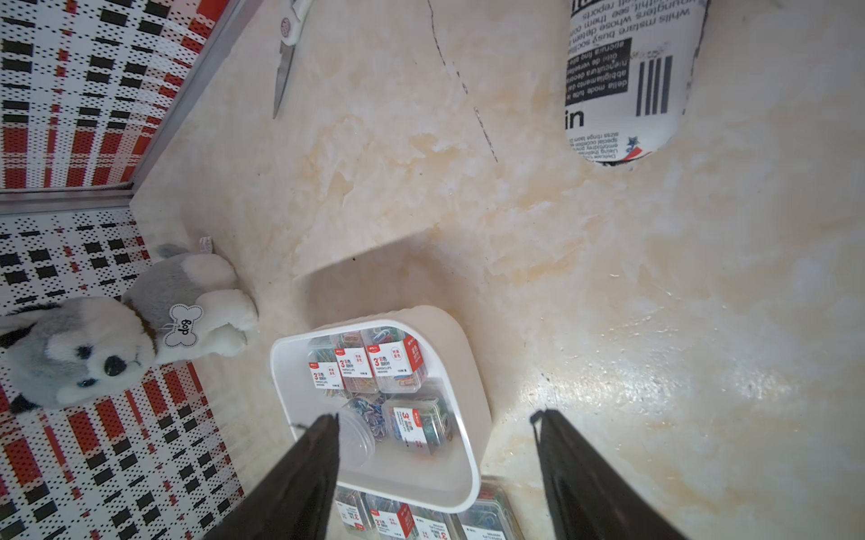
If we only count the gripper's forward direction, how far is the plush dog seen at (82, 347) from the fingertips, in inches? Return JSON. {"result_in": 7.5}
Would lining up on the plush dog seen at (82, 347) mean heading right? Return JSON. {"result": false}
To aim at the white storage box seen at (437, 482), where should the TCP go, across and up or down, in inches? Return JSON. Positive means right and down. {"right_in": 0.0, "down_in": 8.1}
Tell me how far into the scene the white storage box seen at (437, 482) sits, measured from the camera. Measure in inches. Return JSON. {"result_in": 11.1}
